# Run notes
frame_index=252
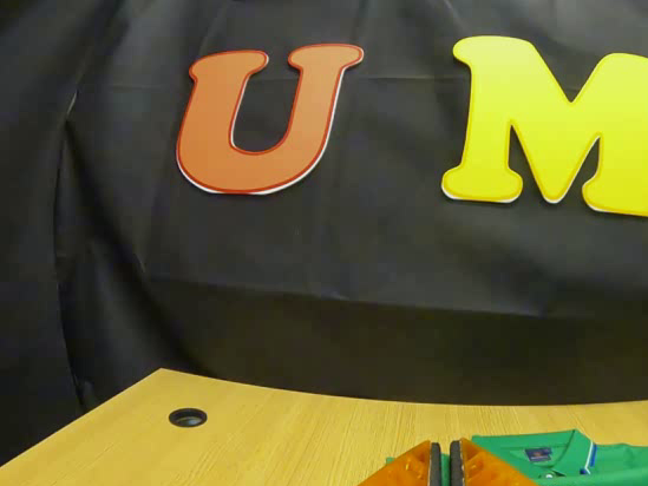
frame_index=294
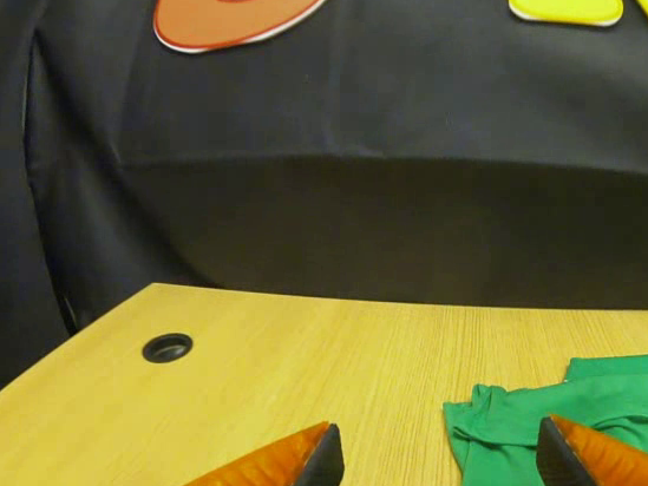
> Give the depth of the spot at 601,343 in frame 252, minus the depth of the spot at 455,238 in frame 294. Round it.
4 inches
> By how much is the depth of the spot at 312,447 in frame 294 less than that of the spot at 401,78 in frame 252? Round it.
16 inches
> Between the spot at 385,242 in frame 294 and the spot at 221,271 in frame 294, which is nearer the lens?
the spot at 385,242 in frame 294
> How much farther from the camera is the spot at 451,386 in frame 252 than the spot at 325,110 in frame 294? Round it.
6 inches
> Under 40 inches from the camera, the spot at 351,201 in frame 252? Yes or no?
yes
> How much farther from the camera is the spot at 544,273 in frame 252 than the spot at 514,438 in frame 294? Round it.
10 inches
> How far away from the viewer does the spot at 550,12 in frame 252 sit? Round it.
17 inches
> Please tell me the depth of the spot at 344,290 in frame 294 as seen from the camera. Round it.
16 inches
